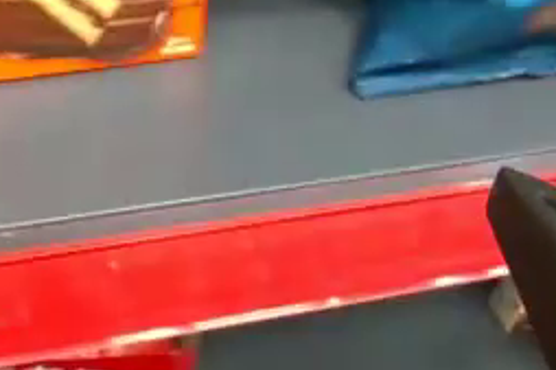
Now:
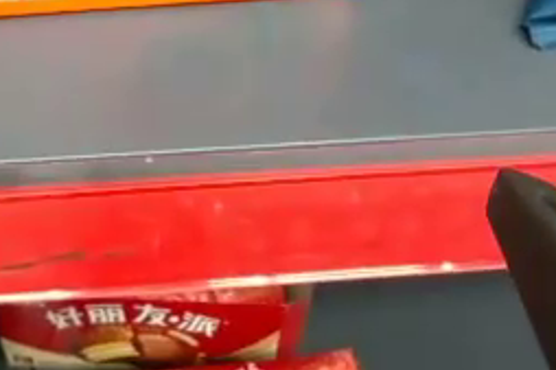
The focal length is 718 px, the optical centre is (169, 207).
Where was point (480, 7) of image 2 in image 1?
[312, 65]
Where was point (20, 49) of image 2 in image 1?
out of view
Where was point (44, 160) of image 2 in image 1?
out of view
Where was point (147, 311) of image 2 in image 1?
out of view
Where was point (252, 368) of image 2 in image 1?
out of view
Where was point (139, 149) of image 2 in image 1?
out of view
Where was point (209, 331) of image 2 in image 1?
out of view
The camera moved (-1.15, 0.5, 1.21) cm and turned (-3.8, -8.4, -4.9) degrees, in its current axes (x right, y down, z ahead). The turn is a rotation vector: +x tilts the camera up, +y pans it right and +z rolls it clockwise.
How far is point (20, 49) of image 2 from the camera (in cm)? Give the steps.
In image 1: out of view, so can't triangulate
Depth by eye ≈ 28.0 cm
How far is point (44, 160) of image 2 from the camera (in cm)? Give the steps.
In image 1: out of view, so can't triangulate
Depth by eye ≈ 24.0 cm
